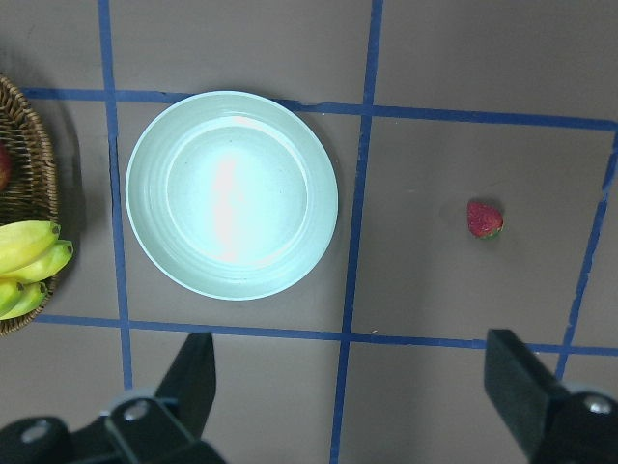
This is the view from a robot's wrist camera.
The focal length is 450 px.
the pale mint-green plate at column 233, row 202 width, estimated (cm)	19
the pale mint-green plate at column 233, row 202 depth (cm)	43
